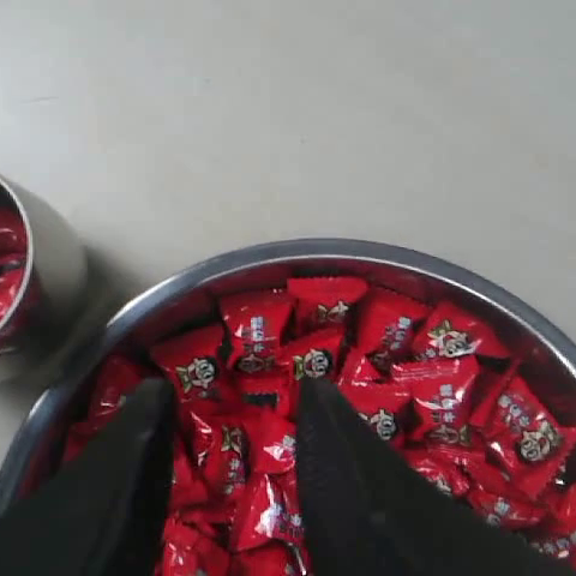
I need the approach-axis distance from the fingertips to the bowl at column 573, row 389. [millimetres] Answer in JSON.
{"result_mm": 77}
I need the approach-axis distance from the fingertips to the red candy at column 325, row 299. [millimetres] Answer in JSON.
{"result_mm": 96}
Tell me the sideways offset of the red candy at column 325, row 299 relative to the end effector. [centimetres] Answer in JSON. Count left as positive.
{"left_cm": -3.3}
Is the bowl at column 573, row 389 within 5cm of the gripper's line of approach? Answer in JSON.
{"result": false}
